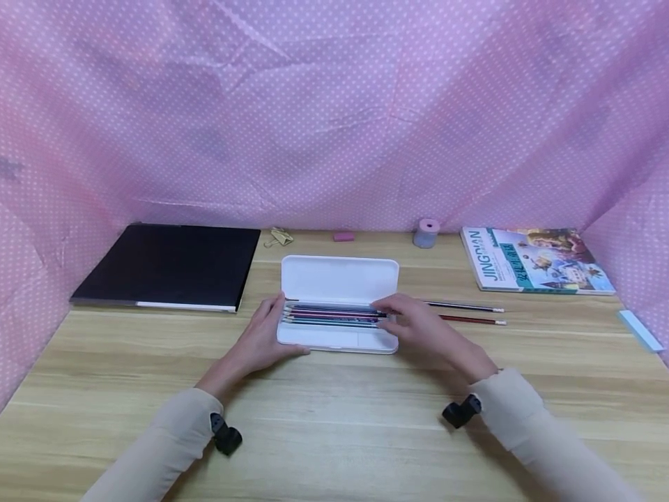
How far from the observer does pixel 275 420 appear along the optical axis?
1.488 feet

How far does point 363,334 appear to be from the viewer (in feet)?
1.786

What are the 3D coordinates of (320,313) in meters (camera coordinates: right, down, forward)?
(-0.025, 0.123, 0.576)

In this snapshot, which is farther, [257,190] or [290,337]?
[257,190]

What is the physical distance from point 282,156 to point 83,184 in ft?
1.332

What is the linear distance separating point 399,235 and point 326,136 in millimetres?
304

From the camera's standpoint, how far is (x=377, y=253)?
2.237ft

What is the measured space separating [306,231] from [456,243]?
1.072 ft

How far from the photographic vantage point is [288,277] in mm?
567

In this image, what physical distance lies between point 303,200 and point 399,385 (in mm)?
388

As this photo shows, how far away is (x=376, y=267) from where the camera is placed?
561 millimetres

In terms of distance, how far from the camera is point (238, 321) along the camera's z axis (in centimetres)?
56.2

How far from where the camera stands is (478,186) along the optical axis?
623 mm

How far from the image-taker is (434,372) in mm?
512

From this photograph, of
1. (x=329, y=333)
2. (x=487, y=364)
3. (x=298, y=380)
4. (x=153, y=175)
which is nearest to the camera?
(x=487, y=364)

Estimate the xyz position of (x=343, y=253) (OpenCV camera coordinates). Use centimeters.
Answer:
(2.0, 0.5, 68.2)

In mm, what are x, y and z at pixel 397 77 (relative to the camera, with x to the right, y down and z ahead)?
(89, -273, 465)

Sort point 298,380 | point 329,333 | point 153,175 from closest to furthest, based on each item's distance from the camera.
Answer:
point 298,380, point 329,333, point 153,175

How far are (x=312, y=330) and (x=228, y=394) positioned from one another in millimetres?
167

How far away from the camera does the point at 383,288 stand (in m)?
0.568

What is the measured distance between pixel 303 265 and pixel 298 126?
0.831 feet

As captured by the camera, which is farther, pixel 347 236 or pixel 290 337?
pixel 347 236

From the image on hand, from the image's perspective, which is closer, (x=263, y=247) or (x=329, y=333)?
(x=329, y=333)
